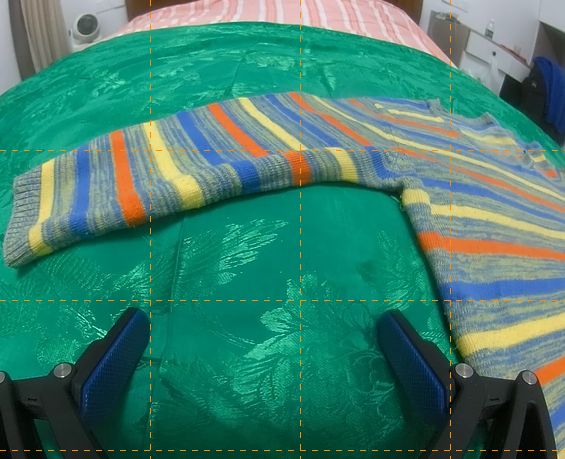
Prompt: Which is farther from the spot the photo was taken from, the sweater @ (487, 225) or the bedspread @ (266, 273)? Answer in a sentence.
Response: Measured from the camera, the farther of the sweater @ (487, 225) and the bedspread @ (266, 273) is the sweater.

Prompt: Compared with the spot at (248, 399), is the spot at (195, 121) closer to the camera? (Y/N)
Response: N.

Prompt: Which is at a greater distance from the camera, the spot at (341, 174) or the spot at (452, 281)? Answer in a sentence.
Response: Between the spot at (341, 174) and the spot at (452, 281), the one lying at greater depth is the spot at (341, 174).

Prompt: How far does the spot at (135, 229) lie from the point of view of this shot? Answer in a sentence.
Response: The spot at (135, 229) sits 11.6 cm from the camera.

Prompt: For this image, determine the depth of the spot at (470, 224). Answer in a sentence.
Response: The range from the camera to the spot at (470, 224) is 13.8 cm.

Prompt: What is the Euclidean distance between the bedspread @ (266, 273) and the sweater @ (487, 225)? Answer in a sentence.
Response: The actual distance between the bedspread @ (266, 273) and the sweater @ (487, 225) is close to 14.4 cm.

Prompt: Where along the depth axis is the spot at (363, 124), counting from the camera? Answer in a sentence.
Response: Measured from the camera, the spot at (363, 124) is 21.5 cm away.

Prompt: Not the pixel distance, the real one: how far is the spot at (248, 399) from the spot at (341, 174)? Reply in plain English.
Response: Straight-line distance, the spot at (248, 399) to the spot at (341, 174): 12.1 cm.

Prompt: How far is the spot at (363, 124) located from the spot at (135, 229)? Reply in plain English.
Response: Straight-line distance, the spot at (363, 124) to the spot at (135, 229): 19.2 cm.

